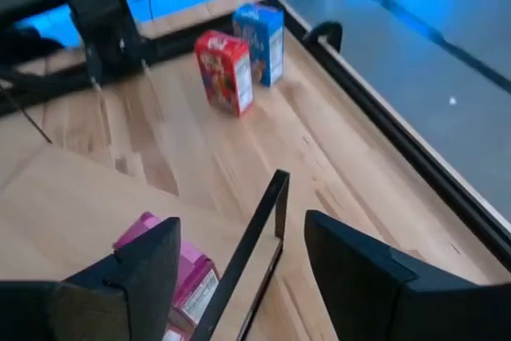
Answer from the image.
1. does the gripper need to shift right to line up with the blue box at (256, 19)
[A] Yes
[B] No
[A] Yes
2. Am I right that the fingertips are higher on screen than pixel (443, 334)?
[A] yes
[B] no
[A] yes
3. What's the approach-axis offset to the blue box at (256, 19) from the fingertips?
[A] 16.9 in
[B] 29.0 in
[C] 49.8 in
[A] 16.9 in
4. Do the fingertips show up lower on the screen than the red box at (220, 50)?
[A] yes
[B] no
[A] yes
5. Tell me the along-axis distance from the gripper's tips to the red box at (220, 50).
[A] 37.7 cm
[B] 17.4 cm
[A] 37.7 cm
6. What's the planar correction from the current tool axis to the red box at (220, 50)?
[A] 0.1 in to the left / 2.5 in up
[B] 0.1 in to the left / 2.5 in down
[A] 0.1 in to the left / 2.5 in up
